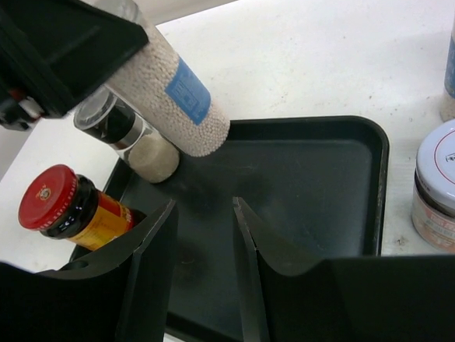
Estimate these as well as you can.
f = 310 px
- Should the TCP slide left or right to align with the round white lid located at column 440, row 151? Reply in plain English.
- To reach the round white lid located at column 440, row 151, the hand has to go right.
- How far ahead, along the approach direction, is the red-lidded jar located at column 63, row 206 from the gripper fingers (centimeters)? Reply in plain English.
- Only counting the approach direction, the red-lidded jar located at column 63, row 206 is forward of the fingertip plane by 6.5 centimetres.
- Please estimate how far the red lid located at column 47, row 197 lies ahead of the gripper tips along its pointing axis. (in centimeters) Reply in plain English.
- The approach depth from the fingertips to the red lid located at column 47, row 197 is about 7.5 centimetres.
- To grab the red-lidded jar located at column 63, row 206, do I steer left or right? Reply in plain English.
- The lateral correction needed for the red-lidded jar located at column 63, row 206 is to the left.
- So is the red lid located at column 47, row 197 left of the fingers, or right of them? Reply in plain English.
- Aligning the TCP with the red lid located at column 47, row 197 requires a shift to the left.
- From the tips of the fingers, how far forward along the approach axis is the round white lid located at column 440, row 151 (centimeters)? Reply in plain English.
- The round white lid located at column 440, row 151 lies ahead of the gripper tips, along the gripper axis, by 4.1 centimetres.
